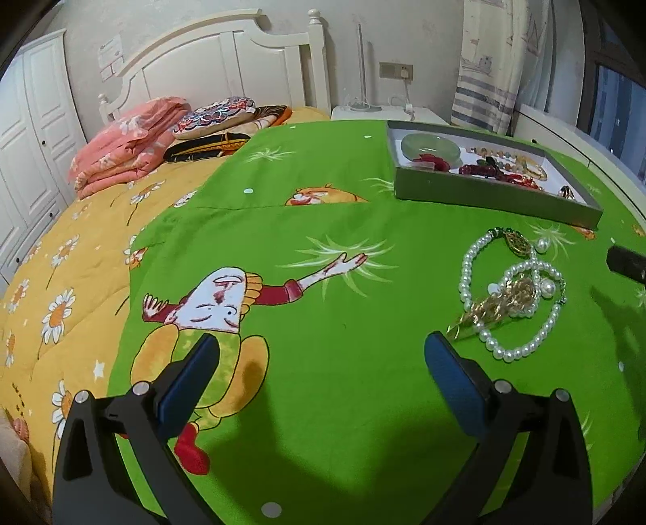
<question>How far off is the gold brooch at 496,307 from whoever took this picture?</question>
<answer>~0.132 meters</answer>
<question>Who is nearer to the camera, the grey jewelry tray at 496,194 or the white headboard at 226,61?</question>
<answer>the grey jewelry tray</answer>
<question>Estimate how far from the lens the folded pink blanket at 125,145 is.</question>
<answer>~0.755 meters</answer>
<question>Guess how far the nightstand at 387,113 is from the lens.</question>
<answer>~0.957 meters</answer>
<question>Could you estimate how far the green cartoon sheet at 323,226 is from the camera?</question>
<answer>~0.201 meters</answer>
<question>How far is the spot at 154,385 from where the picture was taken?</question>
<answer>~0.065 meters</answer>
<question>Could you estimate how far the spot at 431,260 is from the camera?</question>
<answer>~0.169 meters</answer>
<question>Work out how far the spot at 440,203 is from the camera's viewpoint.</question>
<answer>~0.212 meters</answer>
